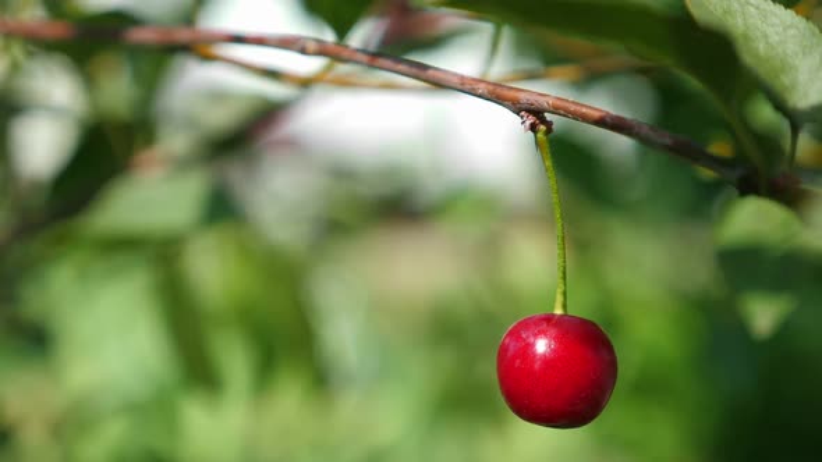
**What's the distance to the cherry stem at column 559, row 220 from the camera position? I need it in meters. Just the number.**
0.222

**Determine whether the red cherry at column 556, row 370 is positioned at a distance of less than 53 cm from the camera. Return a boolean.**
true

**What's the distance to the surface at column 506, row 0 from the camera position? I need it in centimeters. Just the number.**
20.6

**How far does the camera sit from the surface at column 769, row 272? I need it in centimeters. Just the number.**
25.5

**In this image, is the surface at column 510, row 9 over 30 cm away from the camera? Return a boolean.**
false

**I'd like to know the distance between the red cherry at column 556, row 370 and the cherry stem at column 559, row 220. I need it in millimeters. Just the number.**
24

